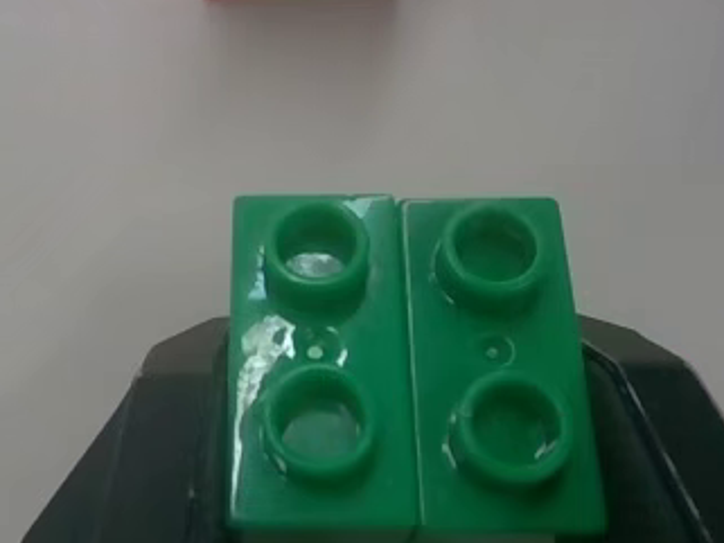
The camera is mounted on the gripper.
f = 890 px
the point at (519, 253) further from lens than the point at (355, 57)
(yes/no)
Answer: no
Guess how far the point at (555, 352) is from the lens. Answer in mm.
Answer: approx. 81 mm
What's the depth to the point at (330, 487)? Answer in mm.
Answer: approx. 73 mm
